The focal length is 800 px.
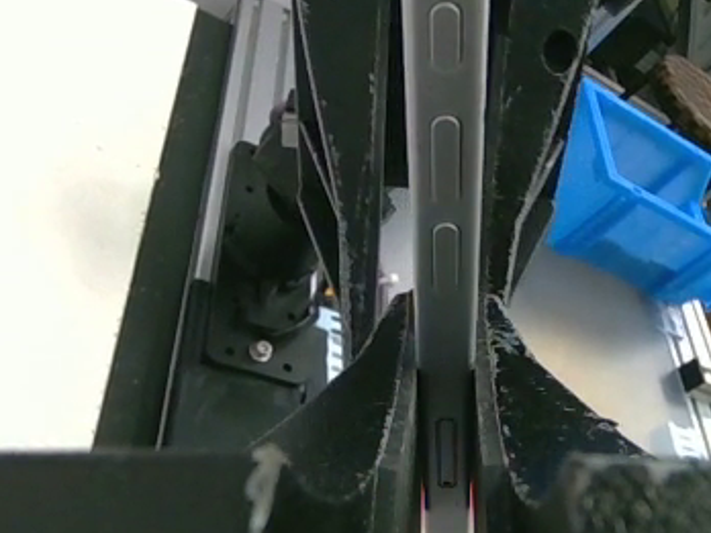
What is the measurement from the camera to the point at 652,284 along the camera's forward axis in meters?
0.831

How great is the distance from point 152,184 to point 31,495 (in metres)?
0.551

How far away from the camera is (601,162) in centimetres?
71.2

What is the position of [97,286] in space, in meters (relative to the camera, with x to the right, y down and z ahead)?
(-0.152, 0.011, 0.502)

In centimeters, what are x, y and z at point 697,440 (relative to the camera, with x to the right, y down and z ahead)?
(32.7, 16.7, 74.2)

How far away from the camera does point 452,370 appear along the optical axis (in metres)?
0.108

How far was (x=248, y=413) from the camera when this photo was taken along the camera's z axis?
50.2 centimetres

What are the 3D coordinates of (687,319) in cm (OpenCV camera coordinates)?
(37.0, 6.0, 86.0)

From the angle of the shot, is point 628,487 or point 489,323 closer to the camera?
point 628,487

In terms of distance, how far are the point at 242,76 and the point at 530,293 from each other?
31.8 centimetres

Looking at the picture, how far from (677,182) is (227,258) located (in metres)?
0.571

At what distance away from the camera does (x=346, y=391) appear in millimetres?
98

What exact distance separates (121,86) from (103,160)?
7.7 cm

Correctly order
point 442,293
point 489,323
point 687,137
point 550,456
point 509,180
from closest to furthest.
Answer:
point 550,456
point 442,293
point 489,323
point 509,180
point 687,137

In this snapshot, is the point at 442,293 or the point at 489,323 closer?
the point at 442,293

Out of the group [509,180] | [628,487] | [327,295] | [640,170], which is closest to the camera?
[628,487]

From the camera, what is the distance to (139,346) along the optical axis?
497 millimetres

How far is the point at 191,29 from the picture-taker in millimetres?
691

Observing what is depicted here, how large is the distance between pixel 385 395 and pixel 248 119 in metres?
0.586

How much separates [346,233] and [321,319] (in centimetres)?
39.9

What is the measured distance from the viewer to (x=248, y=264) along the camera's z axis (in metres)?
0.549

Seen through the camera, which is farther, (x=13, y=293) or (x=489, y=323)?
(x=13, y=293)

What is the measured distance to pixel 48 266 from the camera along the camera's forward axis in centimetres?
49.1
